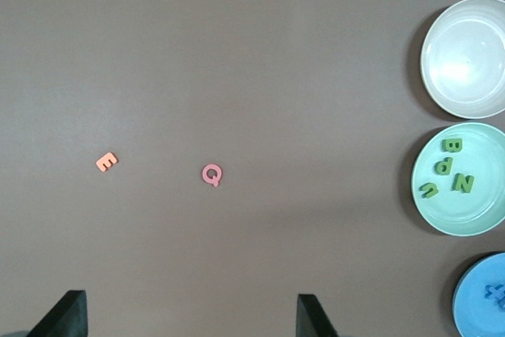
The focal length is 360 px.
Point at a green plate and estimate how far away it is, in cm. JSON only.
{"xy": [480, 217], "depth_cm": 63.8}
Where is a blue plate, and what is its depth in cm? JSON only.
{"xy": [469, 318], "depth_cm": 65.1}
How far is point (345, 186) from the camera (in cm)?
63.4
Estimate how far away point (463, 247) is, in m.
0.66
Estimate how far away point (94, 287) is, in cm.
62.8
